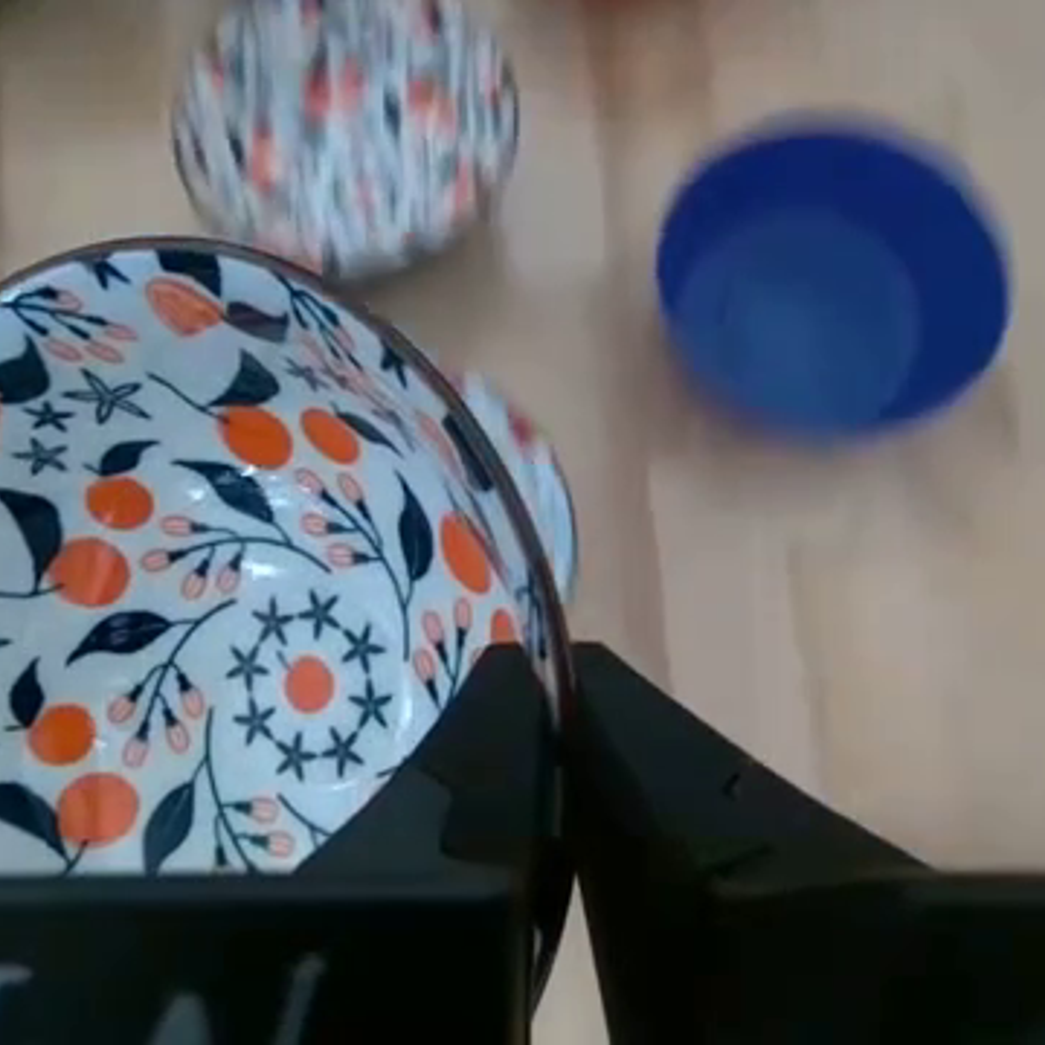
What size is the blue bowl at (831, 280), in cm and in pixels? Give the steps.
True size ≈ 11.6 cm
Edges: (787, 131), (876, 429)
Apparent size = √((876 − 787)² + (429 − 131)²) = 311 px
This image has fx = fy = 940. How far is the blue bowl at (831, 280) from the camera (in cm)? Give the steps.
Distance from the camera = focal length × true size ÷ apparent size = 940 × 11.6 ÷ 311 = 35.1 cm
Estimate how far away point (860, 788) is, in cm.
33.0
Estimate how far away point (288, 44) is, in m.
0.351
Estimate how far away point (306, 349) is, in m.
0.126
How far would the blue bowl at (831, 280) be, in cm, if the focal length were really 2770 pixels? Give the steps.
Distance from the camera = focal length × true size ÷ apparent size = 2770 × 11.6 ÷ 311 = 103.3 cm
